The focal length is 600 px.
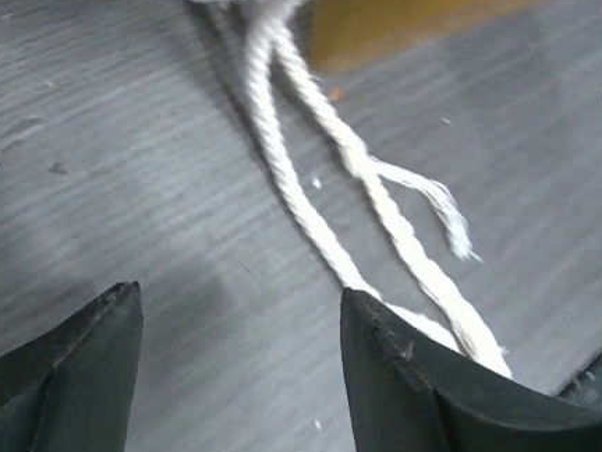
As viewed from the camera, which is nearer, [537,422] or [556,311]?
[537,422]

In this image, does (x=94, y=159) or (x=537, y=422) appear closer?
(x=537, y=422)

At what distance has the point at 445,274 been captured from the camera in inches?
8.81

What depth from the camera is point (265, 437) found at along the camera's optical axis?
0.604 feet

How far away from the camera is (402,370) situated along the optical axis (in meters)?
0.093

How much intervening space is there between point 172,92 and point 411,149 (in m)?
0.089

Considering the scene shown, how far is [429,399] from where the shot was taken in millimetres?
80

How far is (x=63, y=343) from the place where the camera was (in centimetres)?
10.2

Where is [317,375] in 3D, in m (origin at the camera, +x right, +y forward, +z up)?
(0.005, 0.194, -0.048)

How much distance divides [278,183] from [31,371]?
0.108 m

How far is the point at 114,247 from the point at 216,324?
38 mm

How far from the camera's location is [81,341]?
0.337 ft

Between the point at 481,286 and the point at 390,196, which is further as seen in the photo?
the point at 481,286

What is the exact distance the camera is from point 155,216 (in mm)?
165

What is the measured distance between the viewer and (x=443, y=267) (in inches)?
8.80

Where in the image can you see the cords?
[296, 191]

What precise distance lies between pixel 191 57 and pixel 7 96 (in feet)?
0.170

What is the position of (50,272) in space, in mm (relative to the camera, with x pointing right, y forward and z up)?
(-65, 150, -12)
